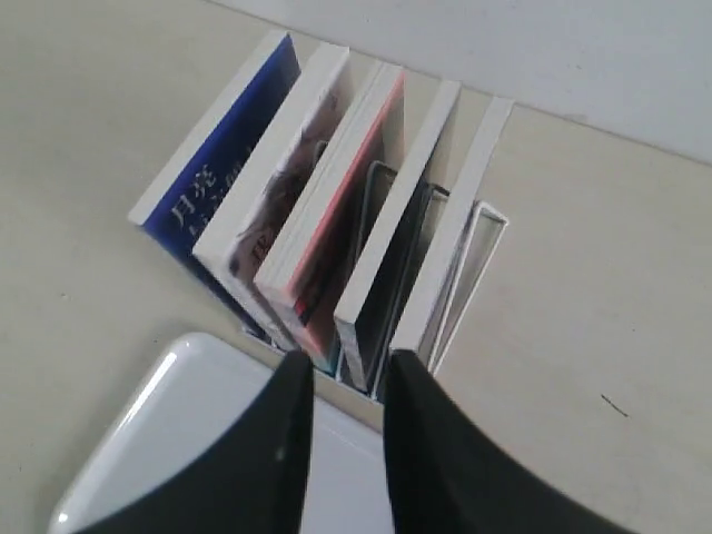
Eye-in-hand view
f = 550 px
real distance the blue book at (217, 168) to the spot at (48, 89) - 46.7 centimetres
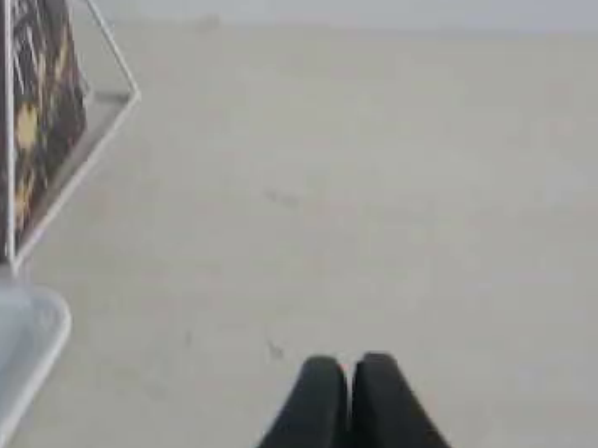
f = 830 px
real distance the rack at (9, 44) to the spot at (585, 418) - 32.2 centimetres
